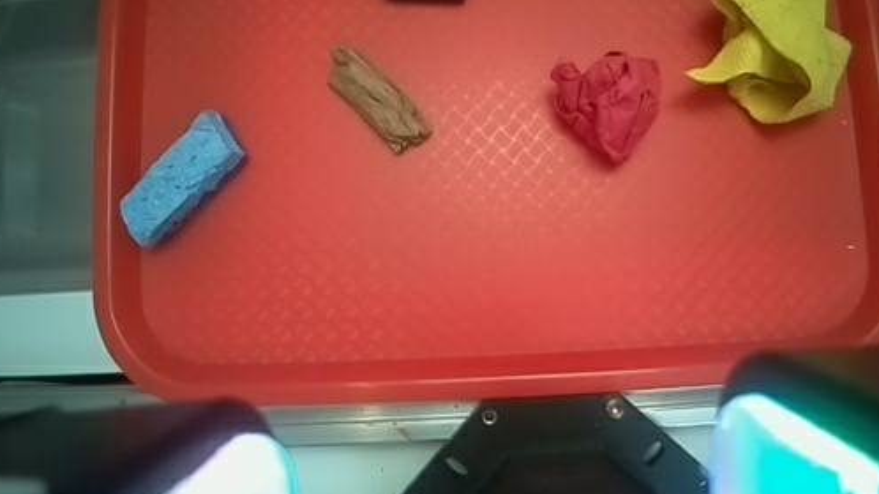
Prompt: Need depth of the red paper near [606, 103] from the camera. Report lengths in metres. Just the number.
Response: 0.275

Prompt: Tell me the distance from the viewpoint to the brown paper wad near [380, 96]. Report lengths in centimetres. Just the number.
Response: 29.4

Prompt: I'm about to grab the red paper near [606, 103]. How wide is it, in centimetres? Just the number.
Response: 5.0

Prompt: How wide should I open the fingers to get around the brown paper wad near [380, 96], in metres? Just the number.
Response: 0.024

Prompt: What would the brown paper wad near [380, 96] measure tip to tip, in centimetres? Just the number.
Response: 6.5

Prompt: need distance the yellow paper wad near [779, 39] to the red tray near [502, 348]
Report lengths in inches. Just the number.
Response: 7.8

